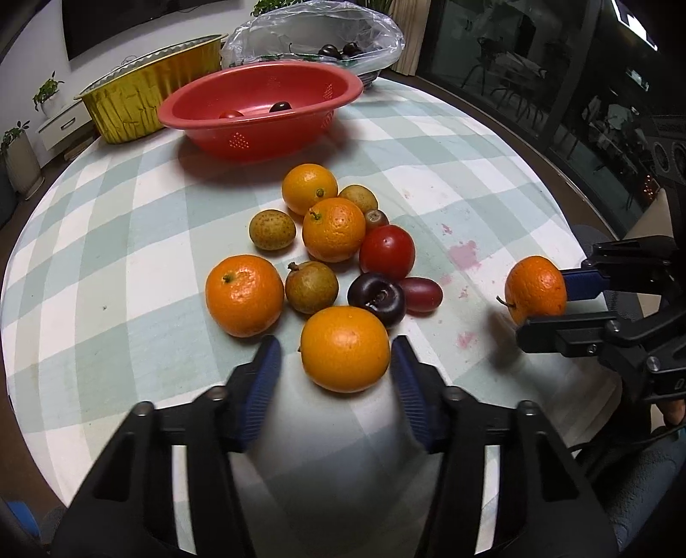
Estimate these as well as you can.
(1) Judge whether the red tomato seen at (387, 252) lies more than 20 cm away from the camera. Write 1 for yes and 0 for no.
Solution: 0
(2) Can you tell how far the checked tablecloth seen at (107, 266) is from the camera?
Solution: Approximately 14.3 cm.
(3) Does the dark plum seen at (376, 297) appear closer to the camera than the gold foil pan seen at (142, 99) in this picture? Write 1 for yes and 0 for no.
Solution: 1
